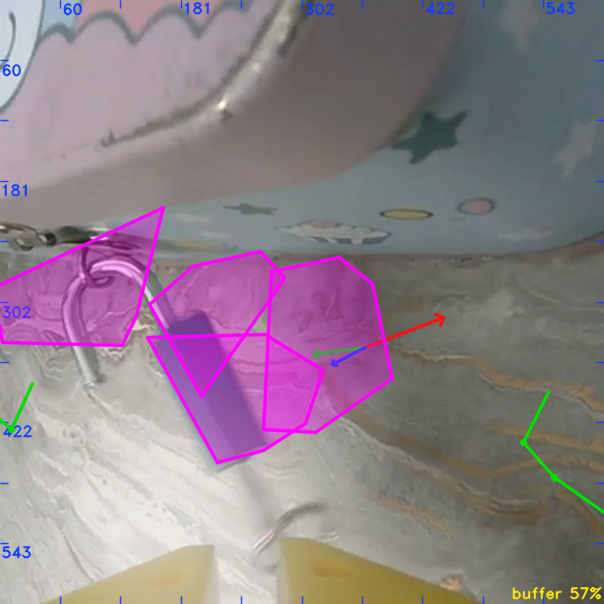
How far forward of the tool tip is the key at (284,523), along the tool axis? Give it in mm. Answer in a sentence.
Depth-wise, along the approach, the key at (284,523) lies in front of the fingers by 37 mm.
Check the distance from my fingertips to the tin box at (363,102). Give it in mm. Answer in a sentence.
Measured from the fingertips, the tin box at (363,102) is 71 mm away.
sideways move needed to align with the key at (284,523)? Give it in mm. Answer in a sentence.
To line the gripper up with the key at (284,523), it needs to move 9 mm right.
